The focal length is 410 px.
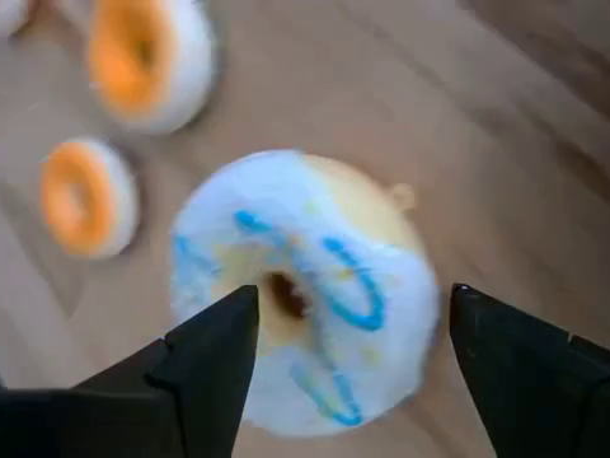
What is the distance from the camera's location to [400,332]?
3.94 inches

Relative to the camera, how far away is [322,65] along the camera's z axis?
121 millimetres

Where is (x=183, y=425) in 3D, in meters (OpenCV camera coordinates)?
(-0.018, 0.029, 0.061)

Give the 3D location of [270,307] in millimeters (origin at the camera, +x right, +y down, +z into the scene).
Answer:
(-10, 22, 117)

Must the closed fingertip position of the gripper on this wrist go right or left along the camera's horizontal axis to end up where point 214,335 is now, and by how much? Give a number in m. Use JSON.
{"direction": "left", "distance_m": 0.031}

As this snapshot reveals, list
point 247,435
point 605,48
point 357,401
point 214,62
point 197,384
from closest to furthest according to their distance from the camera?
point 197,384
point 605,48
point 357,401
point 214,62
point 247,435

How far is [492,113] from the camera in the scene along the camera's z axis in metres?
0.100

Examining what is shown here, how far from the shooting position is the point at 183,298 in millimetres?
131

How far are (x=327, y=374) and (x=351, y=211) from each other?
4.4 centimetres

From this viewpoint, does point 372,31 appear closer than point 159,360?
No

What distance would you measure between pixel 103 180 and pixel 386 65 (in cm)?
11.5

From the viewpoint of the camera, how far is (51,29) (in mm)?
183

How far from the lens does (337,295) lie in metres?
0.102

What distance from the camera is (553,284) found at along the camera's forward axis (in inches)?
3.91

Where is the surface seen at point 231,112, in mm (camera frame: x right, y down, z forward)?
(-25, -39, 140)

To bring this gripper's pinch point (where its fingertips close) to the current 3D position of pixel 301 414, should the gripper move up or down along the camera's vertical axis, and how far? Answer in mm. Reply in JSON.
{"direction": "down", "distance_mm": 34}

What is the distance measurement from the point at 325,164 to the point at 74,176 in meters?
0.112

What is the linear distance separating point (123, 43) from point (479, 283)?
0.135m

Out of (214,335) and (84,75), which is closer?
(214,335)

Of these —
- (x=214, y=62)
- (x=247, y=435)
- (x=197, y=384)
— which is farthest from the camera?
(x=247, y=435)

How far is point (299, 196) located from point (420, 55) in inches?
1.92

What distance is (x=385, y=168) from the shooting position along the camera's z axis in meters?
0.116

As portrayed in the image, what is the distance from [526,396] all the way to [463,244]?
4.6cm

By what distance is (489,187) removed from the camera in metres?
0.103

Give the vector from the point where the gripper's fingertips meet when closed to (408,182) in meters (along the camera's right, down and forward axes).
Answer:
(0.015, -0.032, 0.005)

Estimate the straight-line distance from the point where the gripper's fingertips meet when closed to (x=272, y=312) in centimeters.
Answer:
2.5

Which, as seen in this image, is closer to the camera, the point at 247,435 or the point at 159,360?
the point at 159,360
